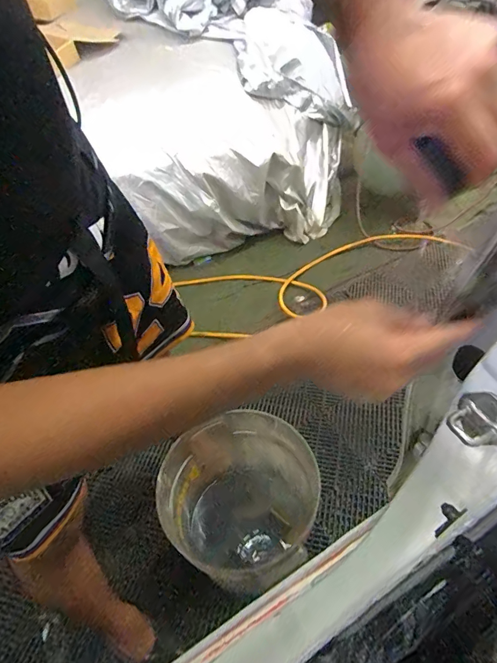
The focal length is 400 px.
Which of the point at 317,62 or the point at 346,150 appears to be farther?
the point at 346,150

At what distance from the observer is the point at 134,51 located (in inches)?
62.64

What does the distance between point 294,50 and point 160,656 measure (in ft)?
6.152

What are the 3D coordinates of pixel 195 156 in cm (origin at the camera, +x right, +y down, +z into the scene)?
(-19.3, -63.2, 145.3)

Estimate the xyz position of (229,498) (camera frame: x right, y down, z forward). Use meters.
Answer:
(-0.044, 0.396, 0.955)

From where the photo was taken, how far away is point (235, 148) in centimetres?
148.6

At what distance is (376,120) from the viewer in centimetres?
29.0

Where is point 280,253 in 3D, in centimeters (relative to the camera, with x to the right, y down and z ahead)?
(14.5, -34.6, 179.2)

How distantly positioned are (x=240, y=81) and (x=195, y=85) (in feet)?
0.584

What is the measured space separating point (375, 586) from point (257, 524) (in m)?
0.495

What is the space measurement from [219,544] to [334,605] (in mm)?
424

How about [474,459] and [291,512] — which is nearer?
[474,459]

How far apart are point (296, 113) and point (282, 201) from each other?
0.335 metres

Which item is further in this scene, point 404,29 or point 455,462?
point 455,462

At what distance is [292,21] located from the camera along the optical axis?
5.563ft

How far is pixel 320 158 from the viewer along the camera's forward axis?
179.1 centimetres

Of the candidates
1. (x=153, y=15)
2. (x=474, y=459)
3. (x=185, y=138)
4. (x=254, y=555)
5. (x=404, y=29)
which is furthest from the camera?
(x=153, y=15)

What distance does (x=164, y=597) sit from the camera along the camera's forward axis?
2.761ft

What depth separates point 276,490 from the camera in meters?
0.945

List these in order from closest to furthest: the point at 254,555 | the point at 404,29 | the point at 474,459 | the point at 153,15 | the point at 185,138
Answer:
the point at 404,29, the point at 474,459, the point at 254,555, the point at 185,138, the point at 153,15

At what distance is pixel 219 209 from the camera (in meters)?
1.567

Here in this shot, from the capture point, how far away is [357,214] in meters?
1.865

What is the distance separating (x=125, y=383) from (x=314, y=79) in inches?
66.60
